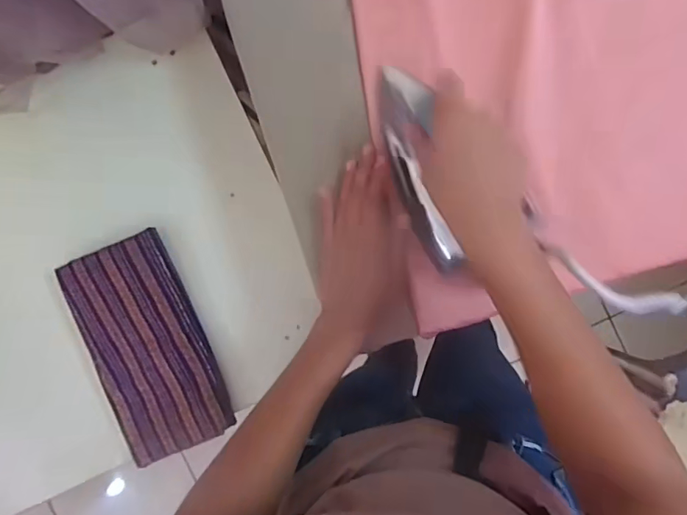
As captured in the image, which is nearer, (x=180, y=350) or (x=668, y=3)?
(x=668, y=3)

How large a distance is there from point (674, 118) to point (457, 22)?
0.769ft

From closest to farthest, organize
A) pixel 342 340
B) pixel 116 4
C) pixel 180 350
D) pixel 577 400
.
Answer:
pixel 577 400 < pixel 342 340 < pixel 116 4 < pixel 180 350

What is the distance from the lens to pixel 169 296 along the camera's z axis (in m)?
0.63

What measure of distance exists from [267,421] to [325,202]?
204 millimetres

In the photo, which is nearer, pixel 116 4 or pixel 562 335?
pixel 562 335

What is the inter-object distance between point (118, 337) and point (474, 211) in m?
0.49

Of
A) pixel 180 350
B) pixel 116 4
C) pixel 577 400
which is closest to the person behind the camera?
pixel 577 400

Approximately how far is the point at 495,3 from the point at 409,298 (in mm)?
297

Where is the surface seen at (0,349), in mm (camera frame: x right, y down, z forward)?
(-565, 151, 847)

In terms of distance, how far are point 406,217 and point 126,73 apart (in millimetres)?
435

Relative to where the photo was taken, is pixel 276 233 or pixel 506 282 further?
pixel 276 233

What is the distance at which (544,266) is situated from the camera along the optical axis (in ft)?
1.13

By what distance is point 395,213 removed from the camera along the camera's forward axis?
18.77 inches

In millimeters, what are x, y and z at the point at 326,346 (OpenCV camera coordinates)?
(-15, 81, 451)

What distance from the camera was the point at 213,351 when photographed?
645 mm

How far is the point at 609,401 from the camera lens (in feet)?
1.02

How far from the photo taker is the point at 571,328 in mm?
332

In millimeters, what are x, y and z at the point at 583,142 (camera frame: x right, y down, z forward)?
(240, -115, 485)

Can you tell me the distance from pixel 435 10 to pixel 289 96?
16.6 cm

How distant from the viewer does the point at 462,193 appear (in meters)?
0.36

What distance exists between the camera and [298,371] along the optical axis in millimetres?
439

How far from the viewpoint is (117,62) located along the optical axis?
640mm
